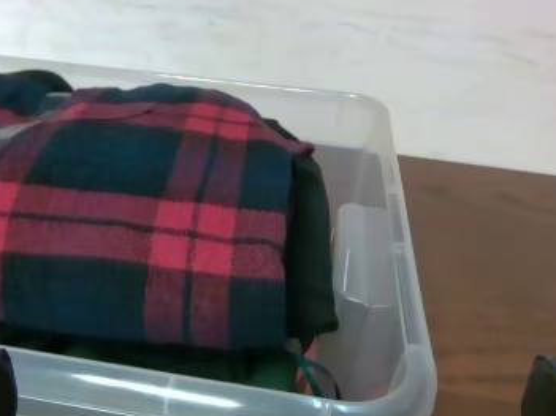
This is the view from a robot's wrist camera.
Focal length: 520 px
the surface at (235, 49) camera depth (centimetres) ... 58.6
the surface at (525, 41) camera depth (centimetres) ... 53.8
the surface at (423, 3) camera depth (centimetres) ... 53.3
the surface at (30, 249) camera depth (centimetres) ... 17.4
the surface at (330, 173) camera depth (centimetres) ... 38.1
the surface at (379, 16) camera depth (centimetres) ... 54.6
